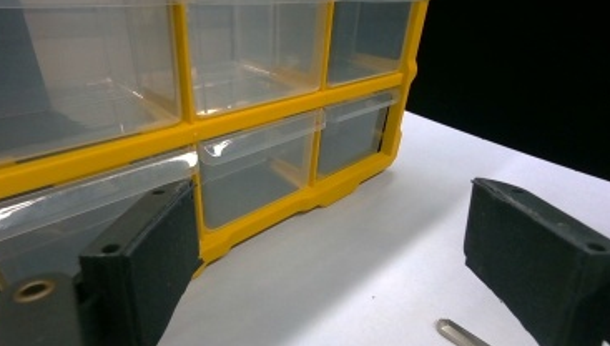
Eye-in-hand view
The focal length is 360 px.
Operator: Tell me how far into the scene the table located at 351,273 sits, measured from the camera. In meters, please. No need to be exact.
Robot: About 0.29 meters
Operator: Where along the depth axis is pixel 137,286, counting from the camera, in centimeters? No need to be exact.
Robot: About 7 centimeters
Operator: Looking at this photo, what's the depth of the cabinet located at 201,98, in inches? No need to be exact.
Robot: About 9 inches
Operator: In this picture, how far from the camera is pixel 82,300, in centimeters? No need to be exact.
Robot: About 7 centimeters
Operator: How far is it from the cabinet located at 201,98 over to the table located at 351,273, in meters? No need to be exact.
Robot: About 0.18 meters
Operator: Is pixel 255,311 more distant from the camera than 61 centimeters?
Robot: No
